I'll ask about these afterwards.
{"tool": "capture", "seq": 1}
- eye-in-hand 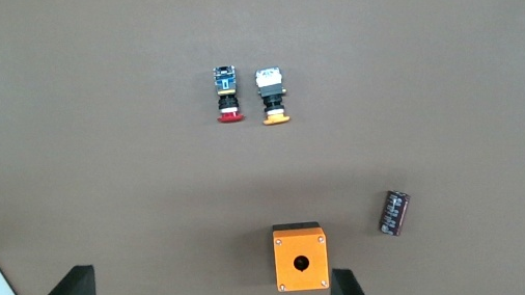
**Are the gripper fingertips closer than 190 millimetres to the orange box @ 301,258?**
No

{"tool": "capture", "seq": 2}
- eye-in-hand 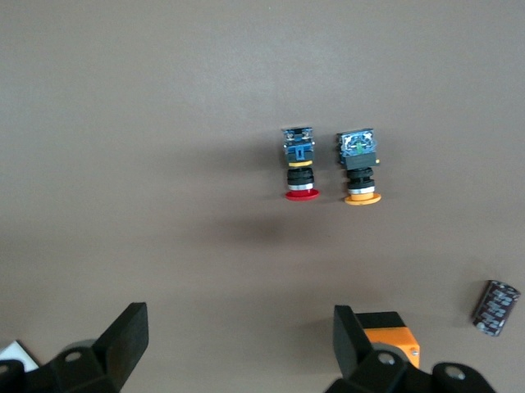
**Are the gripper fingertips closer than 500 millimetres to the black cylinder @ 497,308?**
Yes

